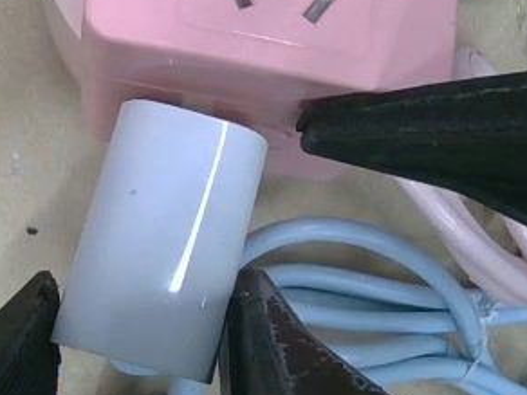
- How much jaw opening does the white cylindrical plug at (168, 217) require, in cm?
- 2.6 cm
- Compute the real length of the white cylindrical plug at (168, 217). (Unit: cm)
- 4.1 cm
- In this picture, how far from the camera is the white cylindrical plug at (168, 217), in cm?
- 12.4 cm
